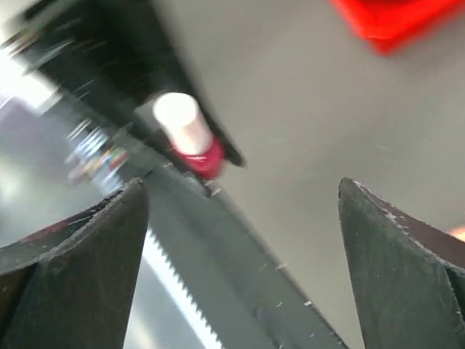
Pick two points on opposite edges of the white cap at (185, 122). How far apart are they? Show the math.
True span ~ 1.8 cm
Edge pixels: (167, 134), (200, 113)
Apparent span = sqrt((200 - 167)**2 + (134 - 113)**2) = 39 px
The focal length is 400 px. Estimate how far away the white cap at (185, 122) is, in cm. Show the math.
Depth = focal length * true span / apparent span = 400 * 1.8 / 39 = 18.5 cm
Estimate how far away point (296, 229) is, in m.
0.49
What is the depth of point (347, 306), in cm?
44.2
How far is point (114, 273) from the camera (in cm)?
11.0
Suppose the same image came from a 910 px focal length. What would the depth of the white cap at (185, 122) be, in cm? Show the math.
Depth = focal length * true span / apparent span = 910 * 1.8 / 39 = 42.0 cm
